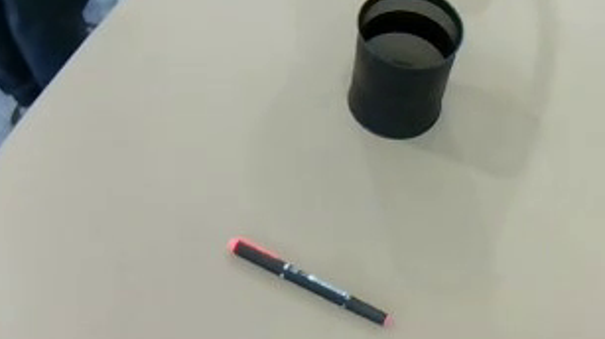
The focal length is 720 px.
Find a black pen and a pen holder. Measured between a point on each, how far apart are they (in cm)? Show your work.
Black pen: pixel (243, 249), depth ≈ 54.7 cm
Pen holder: pixel (408, 28), depth ≈ 56.8 cm
Offset in the image plane ≈ 22.3 cm
Depth offset = 56.8 - 54.7 = 2.1 cm
Distance = sqrt(offset in the image plane^2 + depth offset^2) = sqrt(22.3^2 + 2.1^2) = 22.4 cm
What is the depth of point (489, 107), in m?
0.62
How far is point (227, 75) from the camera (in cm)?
62.6
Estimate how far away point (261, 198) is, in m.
0.57
